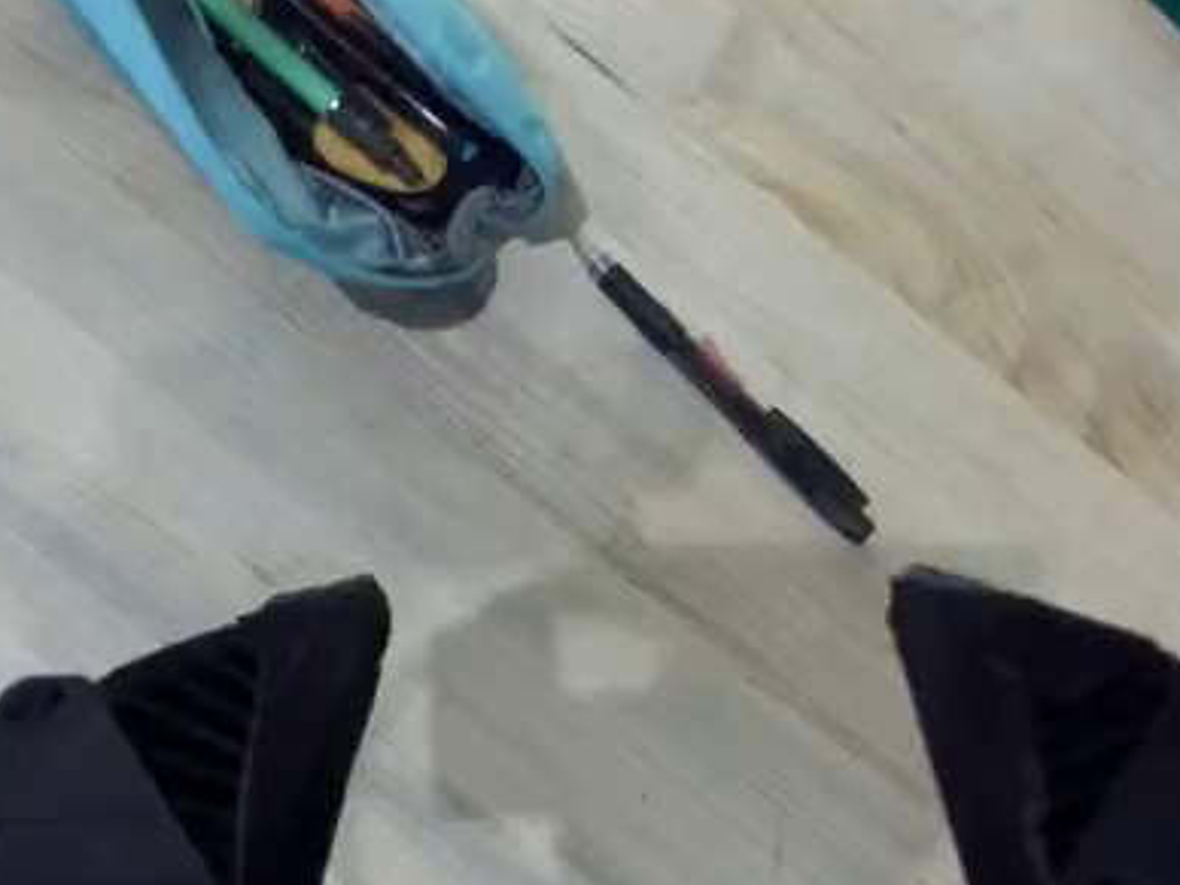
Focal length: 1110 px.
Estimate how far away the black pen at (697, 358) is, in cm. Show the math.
Real size: about 13.9 cm
Opposite edges: (586, 247), (872, 533)
Size in pixels = sqrt((872 - 586)^2 + (533 - 247)^2) = 404 px
Distance = focal length * real size / size in pixels = 1110 * 13.9 / 404 = 38.2 cm
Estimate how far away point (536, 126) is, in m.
0.32
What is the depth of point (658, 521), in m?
0.39
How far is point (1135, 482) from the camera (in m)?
0.39
